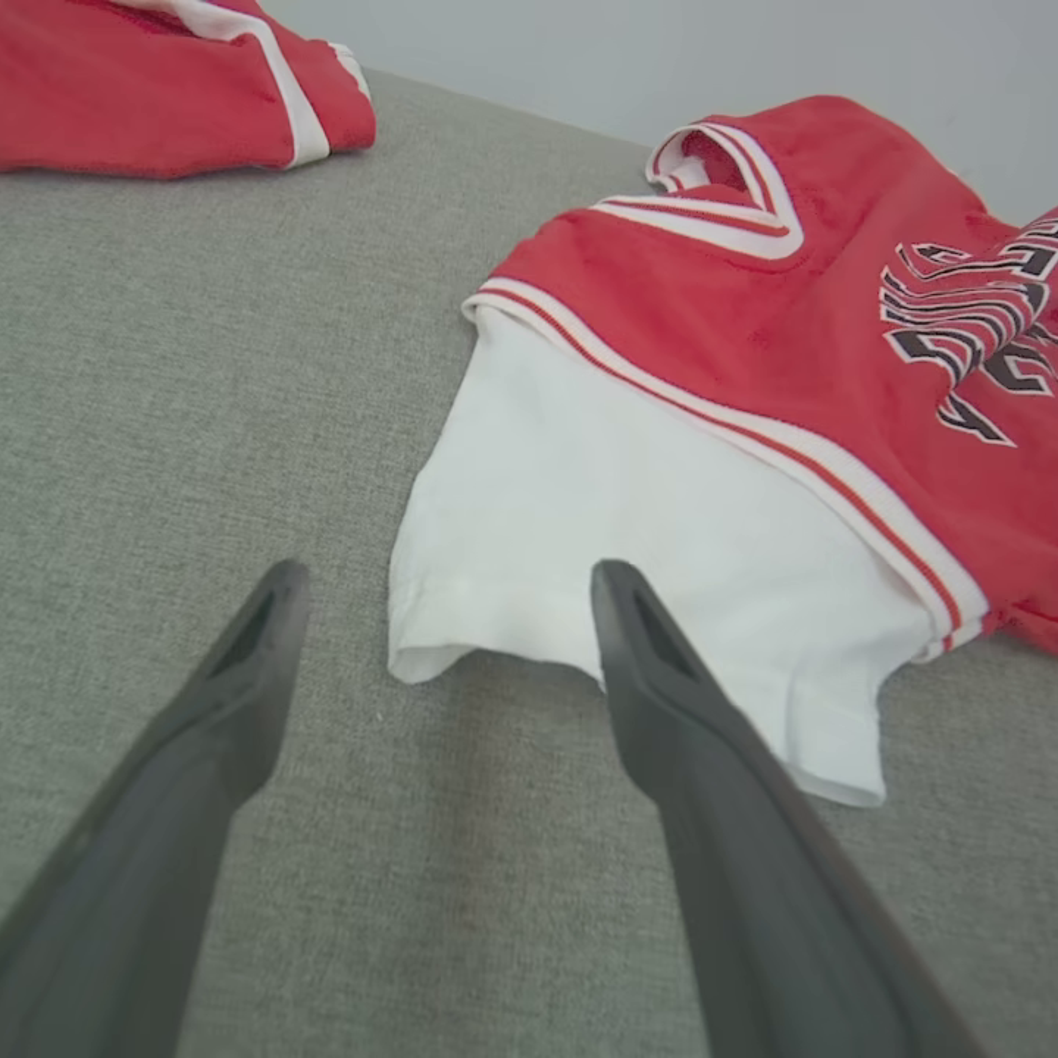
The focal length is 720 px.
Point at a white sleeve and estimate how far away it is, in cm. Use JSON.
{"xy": [676, 516], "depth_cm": 15.8}
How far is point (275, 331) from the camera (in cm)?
19.3
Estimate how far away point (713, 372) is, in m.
0.191
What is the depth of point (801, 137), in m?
0.297
